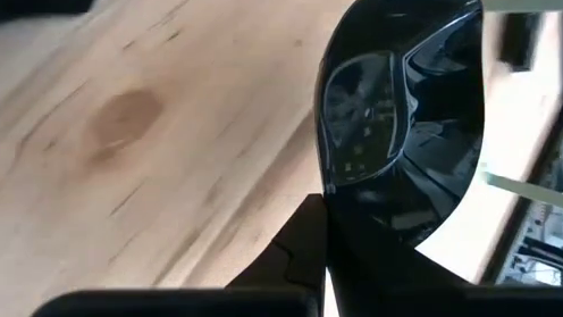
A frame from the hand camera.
Input: Does the point at x=426, y=67 appear closer to the camera than the point at x=327, y=6 in this picture?
Output: yep
Input: Which lies at the greater depth: the point at x=6, y=192 or the point at x=228, y=46?
Output: the point at x=228, y=46
Input: Who's farther from the camera here, the point at x=536, y=183 or the point at x=285, y=256?
Output: the point at x=536, y=183
Input: From the point at x=327, y=6, how far is the point at x=426, y=67? Roughly is fine. Say it as you would aloud.
Output: eight centimetres
Input: Could you estimate how far the point at x=397, y=215 is from the camera? Roughly is fine. Say it as you would aloud.
Output: eleven centimetres
Input: How distant is the point at x=536, y=183 from the point at x=6, y=192? Roughly is fine. Say it as you would aloud.
Output: sixty centimetres
